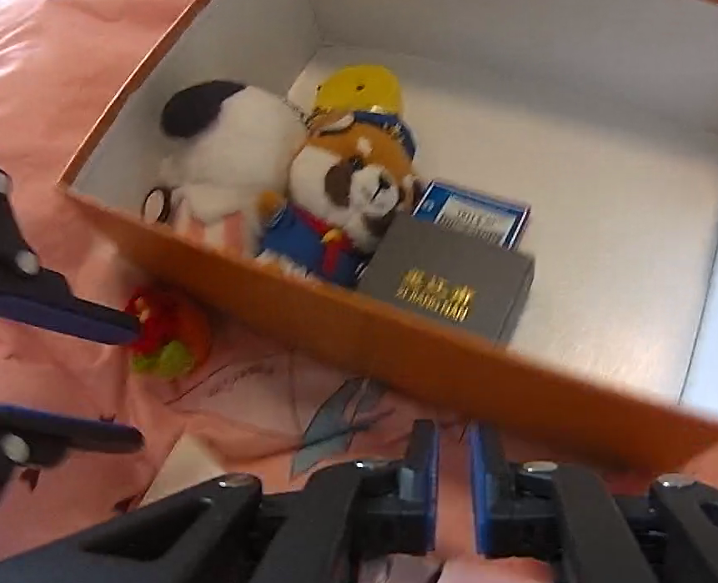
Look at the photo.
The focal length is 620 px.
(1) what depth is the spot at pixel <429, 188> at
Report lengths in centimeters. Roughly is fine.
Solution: 34 cm
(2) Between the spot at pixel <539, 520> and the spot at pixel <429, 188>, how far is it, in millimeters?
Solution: 268 mm
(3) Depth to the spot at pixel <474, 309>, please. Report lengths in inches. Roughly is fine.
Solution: 11 in
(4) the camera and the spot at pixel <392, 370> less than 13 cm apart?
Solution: no
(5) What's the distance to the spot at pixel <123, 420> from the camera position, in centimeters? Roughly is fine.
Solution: 32 cm
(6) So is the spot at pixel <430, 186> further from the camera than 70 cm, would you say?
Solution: no
